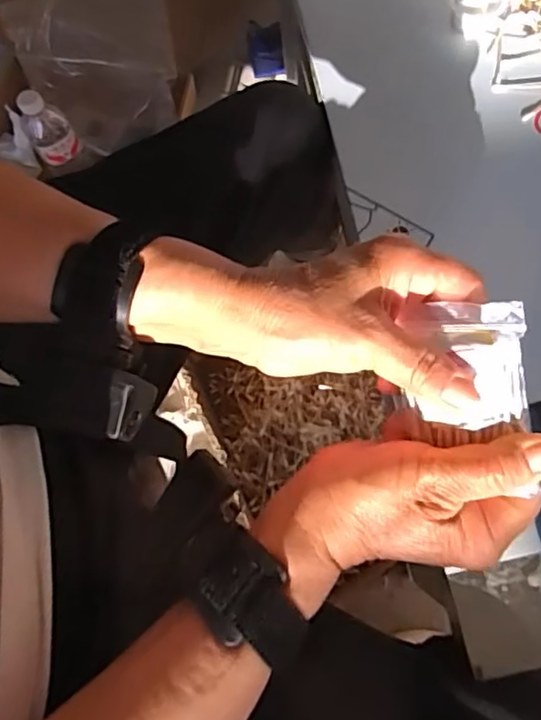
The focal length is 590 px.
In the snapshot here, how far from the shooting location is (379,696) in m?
0.38

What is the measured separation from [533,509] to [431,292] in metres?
0.11

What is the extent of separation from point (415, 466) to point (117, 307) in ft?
0.49

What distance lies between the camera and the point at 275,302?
25.8 cm

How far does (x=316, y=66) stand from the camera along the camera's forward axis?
496 millimetres

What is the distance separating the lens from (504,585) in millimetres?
403

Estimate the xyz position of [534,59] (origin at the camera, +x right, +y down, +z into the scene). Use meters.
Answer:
(0.244, -0.279, 0.472)

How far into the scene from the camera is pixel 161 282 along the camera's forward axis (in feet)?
0.88

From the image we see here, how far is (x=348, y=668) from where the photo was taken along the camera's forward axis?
0.39m

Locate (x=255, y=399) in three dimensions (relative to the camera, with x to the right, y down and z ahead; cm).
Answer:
(-1.2, 3.5, 86.6)

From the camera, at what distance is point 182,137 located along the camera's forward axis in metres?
0.44

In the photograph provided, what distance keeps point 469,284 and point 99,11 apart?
0.95 meters

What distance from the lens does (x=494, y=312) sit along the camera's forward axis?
25.8cm

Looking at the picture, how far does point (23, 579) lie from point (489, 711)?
26.2 cm

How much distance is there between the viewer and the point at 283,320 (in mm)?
256

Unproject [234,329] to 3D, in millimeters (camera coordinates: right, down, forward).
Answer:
(-14, -19, 268)
